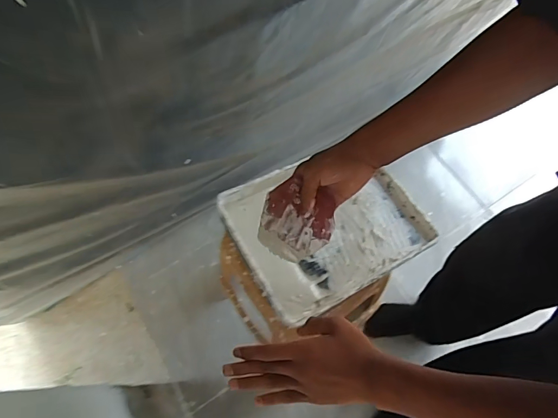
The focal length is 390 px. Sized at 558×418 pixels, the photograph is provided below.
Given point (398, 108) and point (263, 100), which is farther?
point (263, 100)

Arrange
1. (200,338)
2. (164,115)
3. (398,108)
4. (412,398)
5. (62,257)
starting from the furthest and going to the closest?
(200,338)
(62,257)
(164,115)
(398,108)
(412,398)

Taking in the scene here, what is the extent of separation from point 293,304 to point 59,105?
48.4cm

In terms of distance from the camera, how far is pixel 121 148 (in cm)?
58.6

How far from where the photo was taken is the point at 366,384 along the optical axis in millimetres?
423

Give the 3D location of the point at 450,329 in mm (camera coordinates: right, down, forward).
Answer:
(448, 315, 1030)

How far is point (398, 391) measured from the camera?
1.321 feet

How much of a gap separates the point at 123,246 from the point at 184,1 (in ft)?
2.48

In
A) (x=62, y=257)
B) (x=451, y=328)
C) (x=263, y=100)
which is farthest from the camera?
(x=451, y=328)

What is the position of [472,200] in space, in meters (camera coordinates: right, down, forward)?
(0.627, -0.029, 1.280)

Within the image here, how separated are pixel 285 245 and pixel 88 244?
0.57 metres

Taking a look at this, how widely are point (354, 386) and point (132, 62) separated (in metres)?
0.44

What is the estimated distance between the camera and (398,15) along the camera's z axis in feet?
2.46

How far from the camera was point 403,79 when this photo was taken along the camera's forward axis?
3.845ft

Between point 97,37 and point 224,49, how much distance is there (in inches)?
6.90

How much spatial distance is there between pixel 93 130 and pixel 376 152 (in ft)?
1.20

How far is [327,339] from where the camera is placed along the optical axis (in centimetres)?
46.0

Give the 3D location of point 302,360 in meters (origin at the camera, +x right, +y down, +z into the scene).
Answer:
(0.027, 0.175, 0.454)

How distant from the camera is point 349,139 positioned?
48.2 cm

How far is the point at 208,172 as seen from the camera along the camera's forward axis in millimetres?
949

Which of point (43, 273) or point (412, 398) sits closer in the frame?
point (412, 398)

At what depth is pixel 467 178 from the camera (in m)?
1.31
